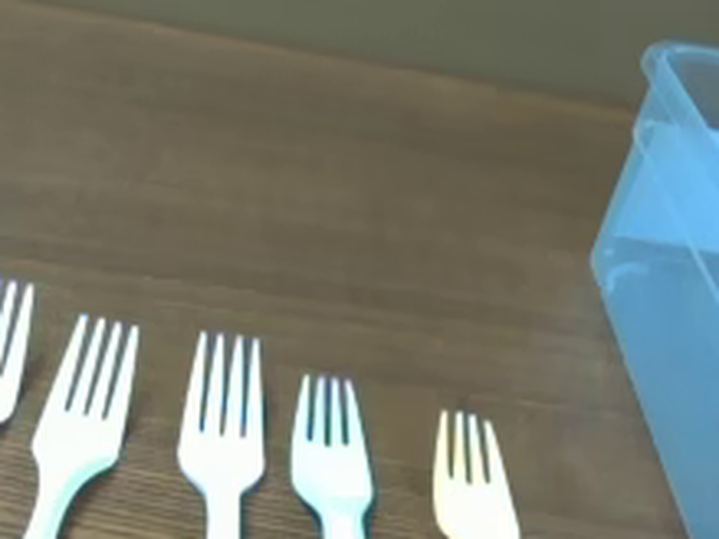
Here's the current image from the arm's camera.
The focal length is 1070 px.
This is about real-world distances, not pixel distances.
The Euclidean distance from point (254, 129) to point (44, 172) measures 11.6 centimetres.
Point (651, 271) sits 43.1 centimetres from the camera.
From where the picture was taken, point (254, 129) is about 52.8 centimetres away.
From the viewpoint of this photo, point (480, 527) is 34.5 centimetres away.
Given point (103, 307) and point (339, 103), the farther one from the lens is point (339, 103).
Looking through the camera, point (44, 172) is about 45.4 centimetres away.
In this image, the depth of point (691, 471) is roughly 37.5 centimetres.
